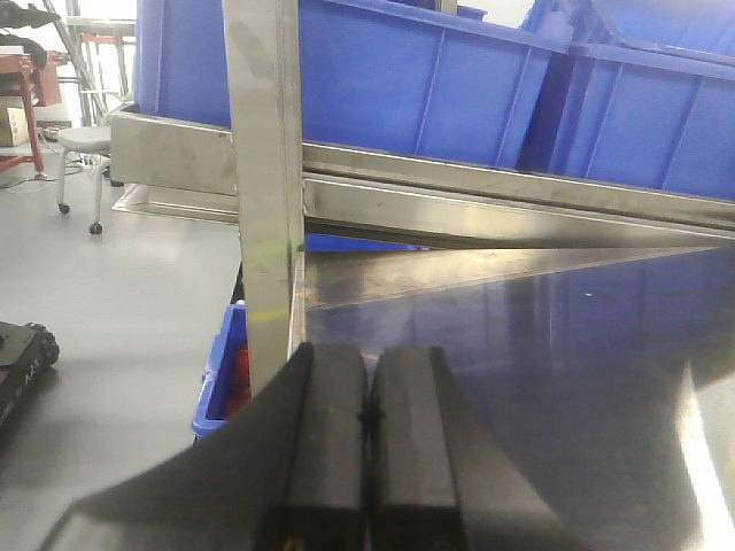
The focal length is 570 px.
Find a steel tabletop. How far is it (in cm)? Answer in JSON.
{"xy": [551, 380], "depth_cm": 36.7}
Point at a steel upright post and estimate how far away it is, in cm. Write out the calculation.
Location: (267, 172)
Endpoints: (238, 198), (303, 195)
Apparent size = √((303 - 238)² + (198 - 195)²) = 65 px
Real size ≈ 6.4 cm
Depth = focal length · real size / apparent size = 570 · 6.4 / 65 = 56.1 cm
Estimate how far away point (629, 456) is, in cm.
31.0
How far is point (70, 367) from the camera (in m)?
1.675
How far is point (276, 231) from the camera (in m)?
0.583
